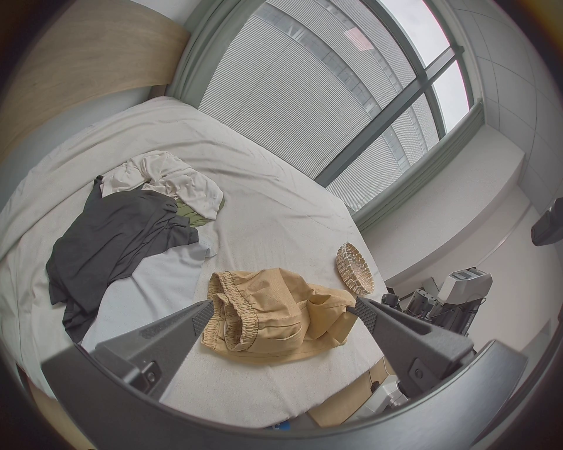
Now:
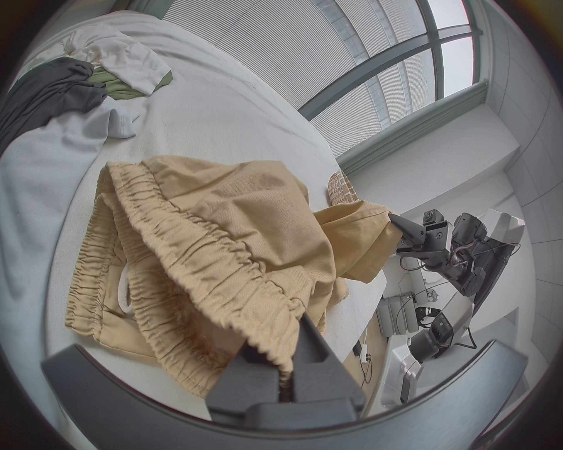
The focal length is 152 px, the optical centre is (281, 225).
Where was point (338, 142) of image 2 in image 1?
[354, 200]
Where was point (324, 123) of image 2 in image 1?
[339, 187]
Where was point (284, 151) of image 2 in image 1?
[300, 238]
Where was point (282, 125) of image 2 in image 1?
[300, 211]
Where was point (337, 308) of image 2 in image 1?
[334, 350]
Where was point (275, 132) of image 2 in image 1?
[294, 222]
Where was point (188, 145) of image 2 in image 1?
[243, 256]
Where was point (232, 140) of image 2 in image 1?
[265, 244]
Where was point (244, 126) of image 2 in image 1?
[272, 228]
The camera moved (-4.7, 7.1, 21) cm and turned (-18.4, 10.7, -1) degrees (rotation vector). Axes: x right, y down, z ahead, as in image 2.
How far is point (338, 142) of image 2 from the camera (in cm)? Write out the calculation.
In image 1: (354, 200)
Lens distortion: too large to triangulate
Depth by eye ≈ 148.8 cm
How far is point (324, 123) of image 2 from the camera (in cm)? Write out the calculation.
In image 1: (339, 187)
Lens distortion: too large to triangulate
Depth by eye ≈ 126.9 cm
